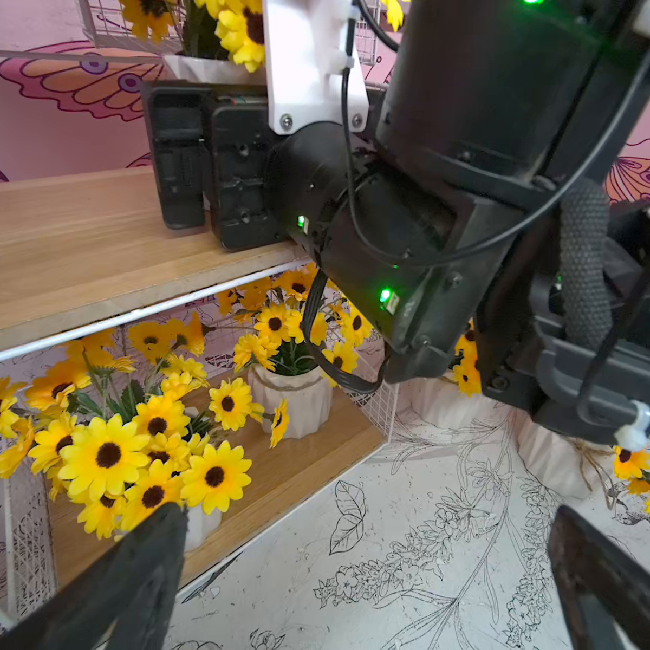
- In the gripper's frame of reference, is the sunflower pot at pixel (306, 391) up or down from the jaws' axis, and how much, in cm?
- Shift 13.4cm down.
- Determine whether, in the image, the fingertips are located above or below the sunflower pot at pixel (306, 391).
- In the image, the fingertips are below the sunflower pot at pixel (306, 391).
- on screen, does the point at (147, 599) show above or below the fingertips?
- In the camera image, the point at (147, 599) is below the fingertips.
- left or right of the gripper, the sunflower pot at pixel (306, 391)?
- Left for the sunflower pot at pixel (306, 391).
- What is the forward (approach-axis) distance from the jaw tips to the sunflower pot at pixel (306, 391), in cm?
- 22.7cm from the fingertips.
